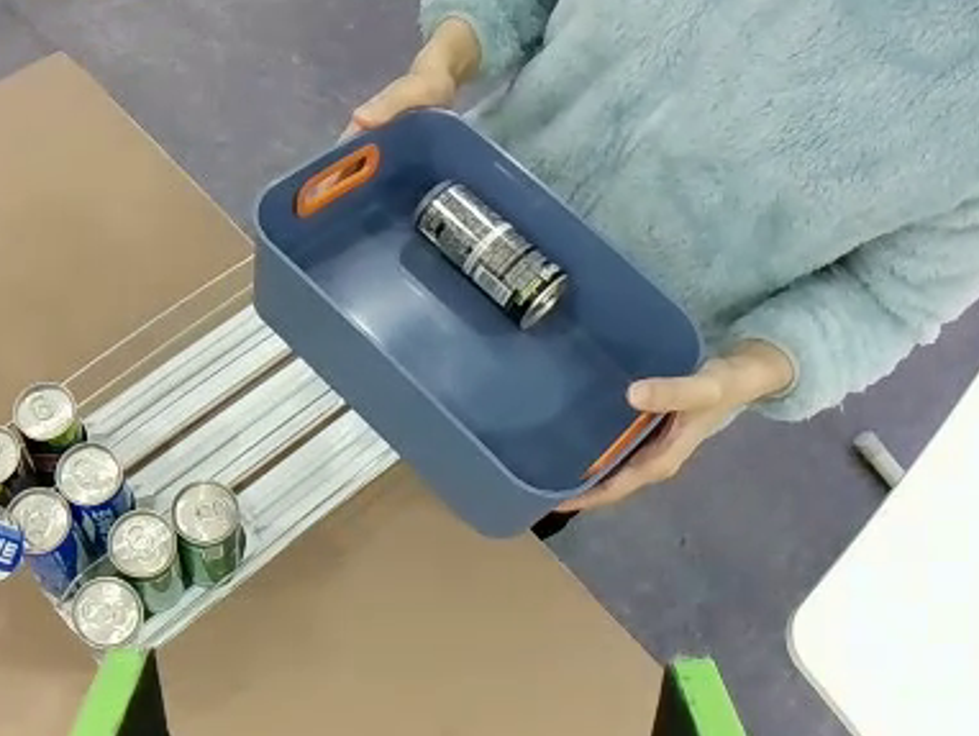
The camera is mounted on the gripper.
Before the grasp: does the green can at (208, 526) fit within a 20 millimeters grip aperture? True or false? false
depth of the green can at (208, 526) 666 millimeters
